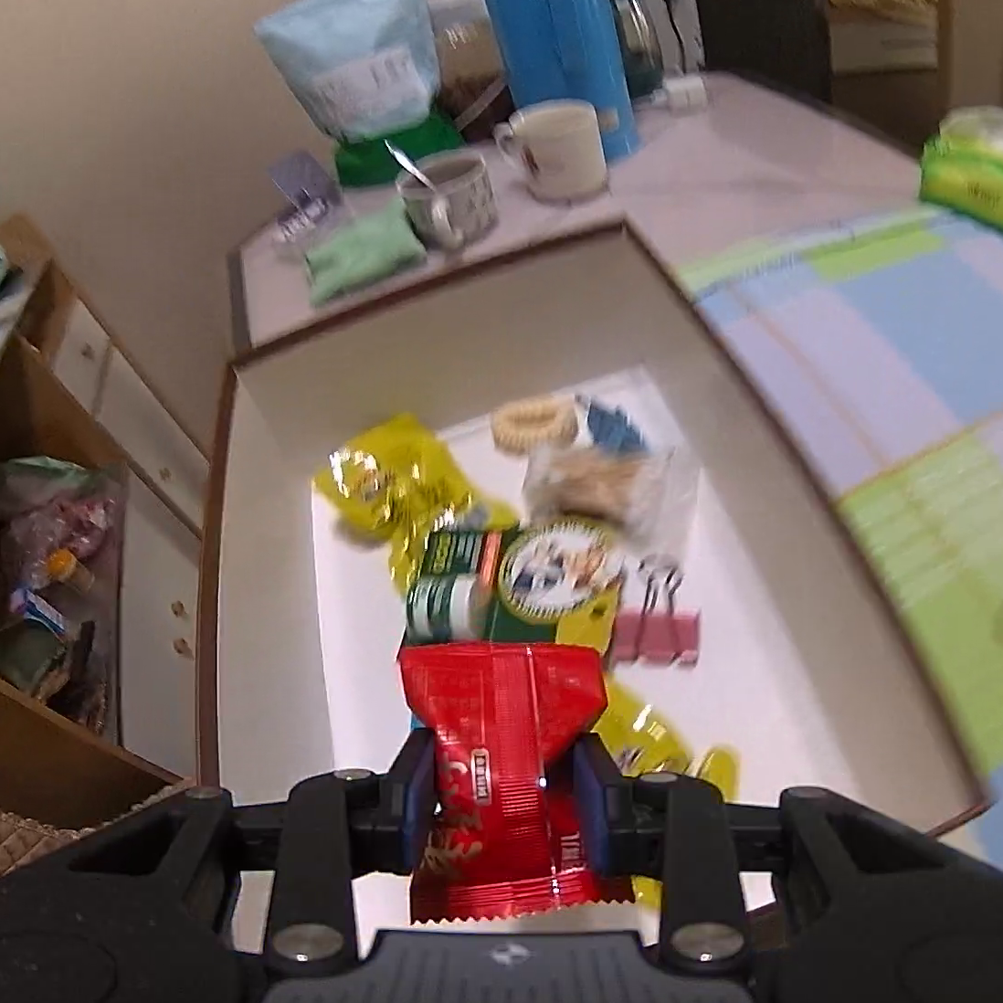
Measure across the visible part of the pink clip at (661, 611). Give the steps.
Physical size ≈ 3.8 cm
Endpoints: (623, 609), (699, 613)
Apparent size = √((699 - 623)² + (613 - 609)²) = 76 px
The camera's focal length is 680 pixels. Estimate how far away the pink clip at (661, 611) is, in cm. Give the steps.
Depth = focal length × physical size / apparent size = 680 × 3.8 / 76 = 34.0 cm
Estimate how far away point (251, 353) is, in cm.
36.4
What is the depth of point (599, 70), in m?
0.553
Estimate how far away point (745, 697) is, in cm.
31.0
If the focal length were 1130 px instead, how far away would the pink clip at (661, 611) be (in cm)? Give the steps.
Depth = focal length × physical size / apparent size = 1130 × 3.8 / 76 = 56.5 cm
